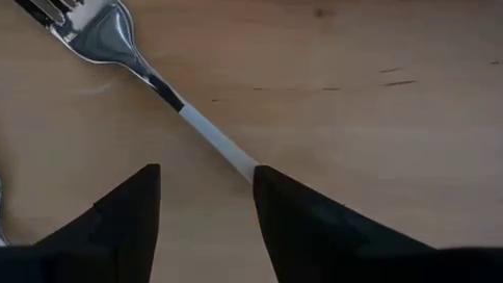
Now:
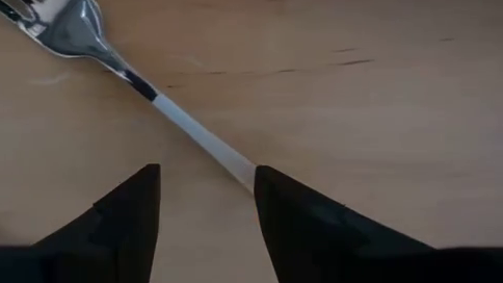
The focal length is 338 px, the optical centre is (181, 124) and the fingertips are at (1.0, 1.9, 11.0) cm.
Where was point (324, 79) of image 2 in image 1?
[365, 99]
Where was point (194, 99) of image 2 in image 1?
[228, 113]
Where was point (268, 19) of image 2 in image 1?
[313, 37]
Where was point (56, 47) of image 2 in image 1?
[87, 53]
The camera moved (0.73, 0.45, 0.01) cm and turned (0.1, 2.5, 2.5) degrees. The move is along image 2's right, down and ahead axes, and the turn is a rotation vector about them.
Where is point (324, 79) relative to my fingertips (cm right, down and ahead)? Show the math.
Match in image 1: (365, 99)
Lens distortion: small
Corrected for the turn = (365, 99) rotated by (-0.1, -2.5, -2.5) degrees = (345, 93)
Disparity in x = 345 - 324 = 21 px
Pixels from centre = 345 - 181 = 164 px
Depth = (focal length * move right - pixels from centre * move ahead) / disparity = (338 * 0.73 - 164 * 0.01) / 21 = (246.74 - 1.64) / 21 = 245.1 / 21 = 11.7 cm
Right of the camera = (x - centre x) * depth / focal length = (324 - 181) * 11.7 / 338 = 4.9 cm
Down from the camera = (y - centre y) * depth / focal length = (79 - 124) * 11.7 / 338 = -1.6 cm
From the fingertips = (right, down, depth) - fingertips = (4.9, -1.6, 11.7) - (1.0, 1.9, 11.0) = (3.9, -3.5, 0.7) cm
Is that point where the fingertips would close? no
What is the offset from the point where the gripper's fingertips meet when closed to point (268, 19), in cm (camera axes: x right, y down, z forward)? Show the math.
Match in image 1: (313, 37)
Lens distortion: small
Corrected for the turn = (313, 37) rotated by (-0.1, -2.5, -2.5) degrees = (292, 34)
Disparity in x = 292 - 268 = 24 px
Pixels from centre = 292 - 181 = 111 px
Depth = (focal length * move right - pixels from centre * move ahead) / disparity = (338 * 0.73 - 111 * 0.01) / 24 = (246.74 - 1.11) / 24 = 245.63 / 24 = 10.2 cm
Right of the camera = (x - centre x) * depth / focal length = (268 - 181) * 10.2 / 338 = 2.6 cm
Down from the camera = (y - centre y) * depth / focal length = (19 - 124) * 10.2 / 338 = -3.2 cm
From the fingertips = (right, down, depth) - fingertips = (2.6, -3.2, 10.2) - (1.0, 1.9, 11.0) = (1.6, -5.1, -0.8) cm
Is that point where the fingertips would close? no
